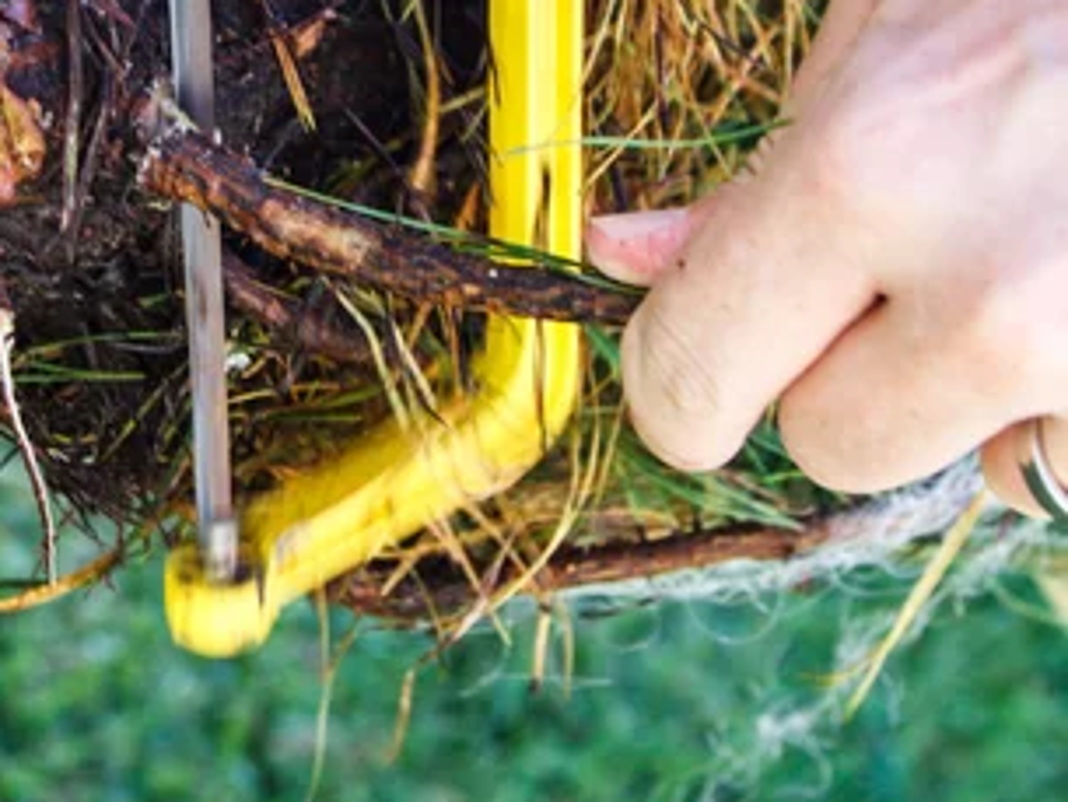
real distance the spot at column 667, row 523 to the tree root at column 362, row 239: 13.5 centimetres
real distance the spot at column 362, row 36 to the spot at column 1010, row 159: 12.2 centimetres
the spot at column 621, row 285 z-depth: 45.4 centimetres
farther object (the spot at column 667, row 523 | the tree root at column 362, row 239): The spot at column 667, row 523
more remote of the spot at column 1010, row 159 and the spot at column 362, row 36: The spot at column 362, row 36
